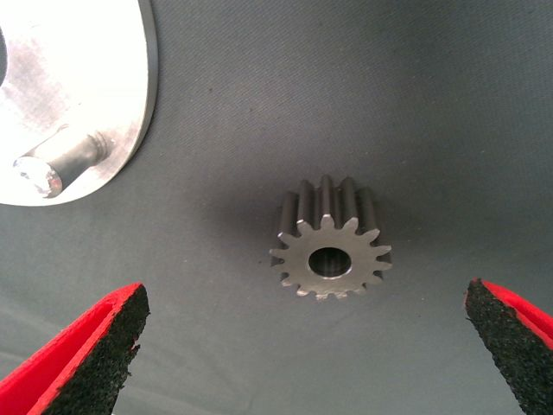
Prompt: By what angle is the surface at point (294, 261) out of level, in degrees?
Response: 0

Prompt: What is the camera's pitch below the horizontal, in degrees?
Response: 55

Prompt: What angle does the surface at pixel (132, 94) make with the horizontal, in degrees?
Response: 4

